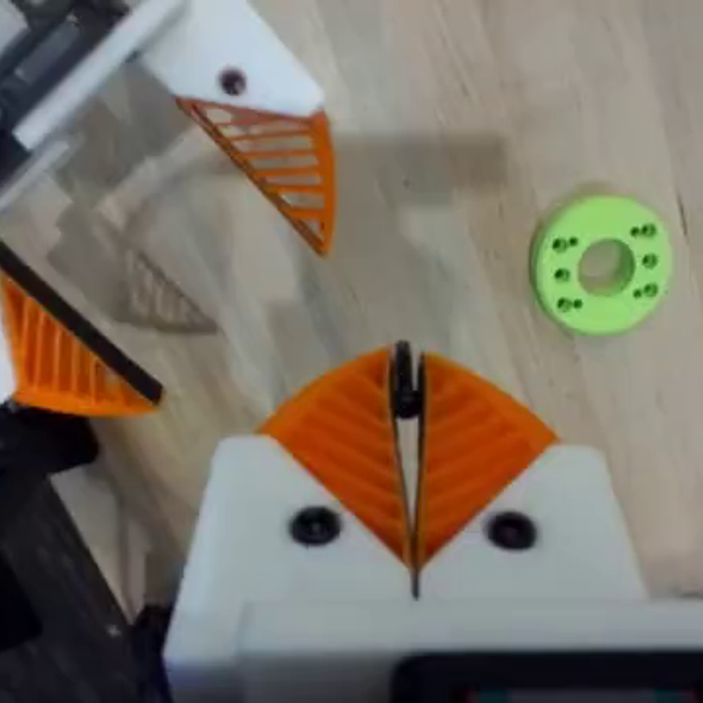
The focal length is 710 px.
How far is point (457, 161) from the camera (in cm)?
44.0
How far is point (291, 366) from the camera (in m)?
0.464
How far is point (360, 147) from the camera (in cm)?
43.1
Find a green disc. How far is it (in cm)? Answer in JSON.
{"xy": [602, 305], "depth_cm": 45.6}
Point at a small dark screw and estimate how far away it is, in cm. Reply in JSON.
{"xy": [315, 524], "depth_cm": 14.2}
